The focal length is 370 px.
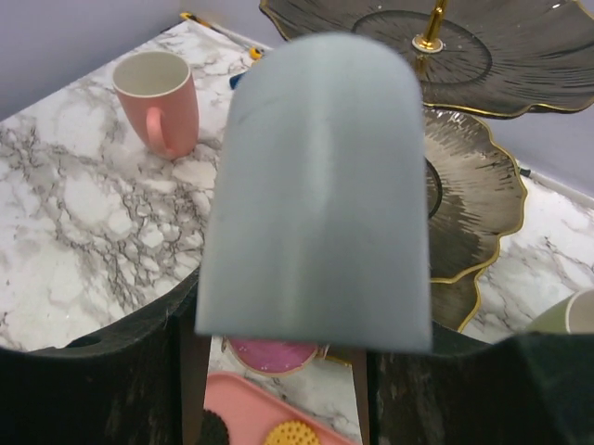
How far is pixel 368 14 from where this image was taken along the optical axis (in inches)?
8.15

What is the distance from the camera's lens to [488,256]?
0.744 ft

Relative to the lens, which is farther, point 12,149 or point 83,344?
point 12,149

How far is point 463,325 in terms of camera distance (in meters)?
0.312

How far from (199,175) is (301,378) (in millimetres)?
259

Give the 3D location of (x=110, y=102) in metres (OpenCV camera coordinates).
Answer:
(-0.264, -0.172, 0.503)

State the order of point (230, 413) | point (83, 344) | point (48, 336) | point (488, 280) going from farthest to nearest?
point (488, 280), point (48, 336), point (230, 413), point (83, 344)

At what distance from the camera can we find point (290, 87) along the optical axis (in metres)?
0.099

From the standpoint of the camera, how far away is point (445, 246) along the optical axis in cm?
23.4

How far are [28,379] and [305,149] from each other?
0.227ft

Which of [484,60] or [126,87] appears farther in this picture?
[126,87]

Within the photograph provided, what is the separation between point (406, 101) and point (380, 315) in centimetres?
6.3

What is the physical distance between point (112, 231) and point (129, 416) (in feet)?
1.208

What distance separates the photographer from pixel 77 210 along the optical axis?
0.402 meters

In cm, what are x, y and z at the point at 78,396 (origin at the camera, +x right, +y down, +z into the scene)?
(-3.1, 2.4, 5.0)

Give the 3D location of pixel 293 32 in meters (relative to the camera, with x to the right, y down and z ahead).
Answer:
(-0.003, -0.093, 0.174)

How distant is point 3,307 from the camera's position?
33.8 centimetres

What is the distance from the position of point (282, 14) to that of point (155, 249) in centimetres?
27.8

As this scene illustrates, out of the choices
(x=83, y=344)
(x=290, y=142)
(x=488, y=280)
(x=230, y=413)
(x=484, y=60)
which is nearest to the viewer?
(x=83, y=344)

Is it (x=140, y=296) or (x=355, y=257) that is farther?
(x=140, y=296)

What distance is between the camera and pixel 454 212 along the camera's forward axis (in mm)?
254

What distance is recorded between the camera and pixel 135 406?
6.7cm

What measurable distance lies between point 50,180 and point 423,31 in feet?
1.405
